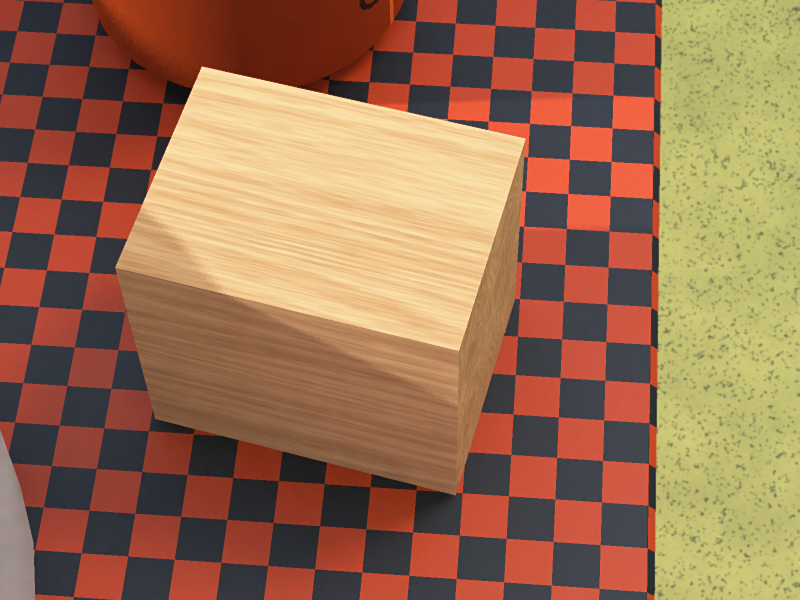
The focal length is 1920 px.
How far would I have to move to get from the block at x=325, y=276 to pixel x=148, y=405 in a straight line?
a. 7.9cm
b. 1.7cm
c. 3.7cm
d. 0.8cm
a.
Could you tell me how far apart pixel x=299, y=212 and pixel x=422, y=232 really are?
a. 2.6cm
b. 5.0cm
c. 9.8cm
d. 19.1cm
a.
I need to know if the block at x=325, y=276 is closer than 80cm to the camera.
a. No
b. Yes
b.
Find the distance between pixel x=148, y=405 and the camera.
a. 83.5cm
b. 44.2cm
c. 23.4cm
b.
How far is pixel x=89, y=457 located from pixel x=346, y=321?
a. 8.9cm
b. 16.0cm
a.
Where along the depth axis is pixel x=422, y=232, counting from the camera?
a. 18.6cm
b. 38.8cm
b.
